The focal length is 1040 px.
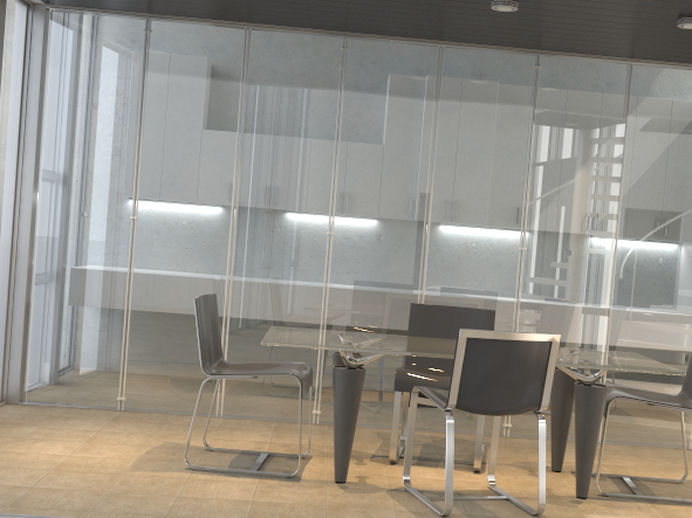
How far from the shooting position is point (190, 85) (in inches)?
281

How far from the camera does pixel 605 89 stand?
23.6ft

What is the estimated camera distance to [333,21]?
676 centimetres

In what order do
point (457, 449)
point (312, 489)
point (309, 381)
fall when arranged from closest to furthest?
point (312, 489), point (309, 381), point (457, 449)

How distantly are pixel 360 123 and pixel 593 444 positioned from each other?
2.81m

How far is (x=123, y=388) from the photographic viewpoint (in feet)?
23.4

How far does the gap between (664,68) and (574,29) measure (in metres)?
1.16

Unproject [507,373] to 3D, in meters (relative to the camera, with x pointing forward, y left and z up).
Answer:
(5.01, -0.79, -0.56)

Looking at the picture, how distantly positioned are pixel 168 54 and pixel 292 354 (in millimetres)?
2208

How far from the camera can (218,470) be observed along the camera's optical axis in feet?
18.3

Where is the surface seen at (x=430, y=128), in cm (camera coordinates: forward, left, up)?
(719, -59, 91)

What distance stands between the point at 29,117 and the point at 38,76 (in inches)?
11.0

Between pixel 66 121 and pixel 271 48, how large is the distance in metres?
1.47

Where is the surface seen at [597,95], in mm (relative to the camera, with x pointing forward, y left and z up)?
(7178, -1755, 1143)

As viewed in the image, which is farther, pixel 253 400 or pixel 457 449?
pixel 253 400

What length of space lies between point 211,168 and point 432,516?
3158mm

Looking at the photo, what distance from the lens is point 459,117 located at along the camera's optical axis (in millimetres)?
7172

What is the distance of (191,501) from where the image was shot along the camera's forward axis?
4967mm

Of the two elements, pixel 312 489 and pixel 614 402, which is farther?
pixel 614 402

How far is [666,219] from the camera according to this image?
7193 millimetres

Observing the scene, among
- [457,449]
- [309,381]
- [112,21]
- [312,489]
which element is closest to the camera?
[312,489]

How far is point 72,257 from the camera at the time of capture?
715cm
